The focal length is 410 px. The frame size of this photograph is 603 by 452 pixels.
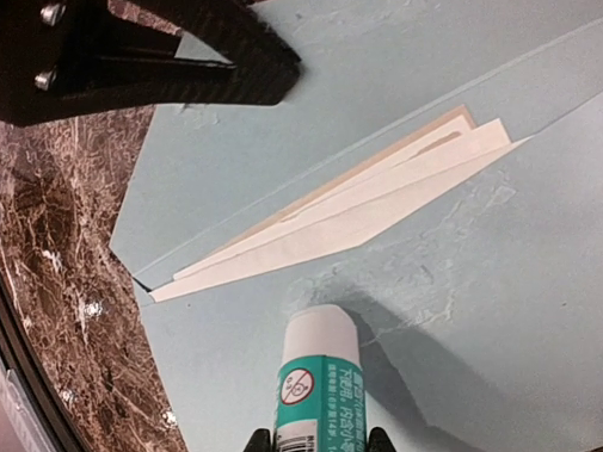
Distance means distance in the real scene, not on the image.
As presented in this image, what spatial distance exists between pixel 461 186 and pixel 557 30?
0.052 m

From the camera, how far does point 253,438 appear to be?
0.082m

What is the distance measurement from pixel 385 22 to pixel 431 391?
0.331 ft

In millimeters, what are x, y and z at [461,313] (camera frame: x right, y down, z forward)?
(43, 23, 103)

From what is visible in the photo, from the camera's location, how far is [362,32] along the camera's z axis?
0.094m

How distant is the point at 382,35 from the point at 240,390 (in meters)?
0.127

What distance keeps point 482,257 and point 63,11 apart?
116 millimetres

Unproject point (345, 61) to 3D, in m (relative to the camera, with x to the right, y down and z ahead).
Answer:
(0.011, -0.043, 0.100)

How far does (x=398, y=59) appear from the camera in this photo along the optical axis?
98 millimetres

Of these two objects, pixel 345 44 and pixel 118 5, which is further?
pixel 118 5

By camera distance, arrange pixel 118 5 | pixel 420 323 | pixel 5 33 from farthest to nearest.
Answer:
pixel 118 5 → pixel 420 323 → pixel 5 33

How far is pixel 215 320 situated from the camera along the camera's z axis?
0.487 feet

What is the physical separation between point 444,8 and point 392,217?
0.194ft

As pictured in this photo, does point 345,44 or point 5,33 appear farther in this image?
point 345,44

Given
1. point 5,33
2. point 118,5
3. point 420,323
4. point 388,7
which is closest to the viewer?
point 5,33

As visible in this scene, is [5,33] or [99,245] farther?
[99,245]

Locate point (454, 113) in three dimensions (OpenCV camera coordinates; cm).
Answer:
(4.2, -3.1, 10.5)

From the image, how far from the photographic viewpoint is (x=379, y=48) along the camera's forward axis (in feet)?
0.317

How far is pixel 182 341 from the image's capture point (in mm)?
159

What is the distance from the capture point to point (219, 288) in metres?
0.147

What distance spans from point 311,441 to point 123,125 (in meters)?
0.168

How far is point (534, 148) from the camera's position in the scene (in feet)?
0.309

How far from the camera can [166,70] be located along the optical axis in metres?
0.099
